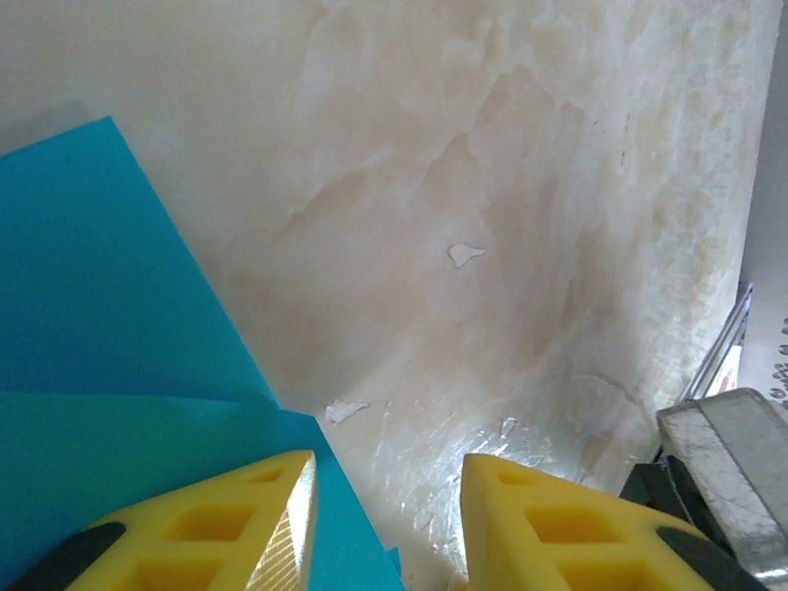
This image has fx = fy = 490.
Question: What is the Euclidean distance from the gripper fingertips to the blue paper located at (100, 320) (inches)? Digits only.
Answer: 2

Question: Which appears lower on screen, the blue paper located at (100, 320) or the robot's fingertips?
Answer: the robot's fingertips

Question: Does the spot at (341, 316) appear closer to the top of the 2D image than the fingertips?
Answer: yes

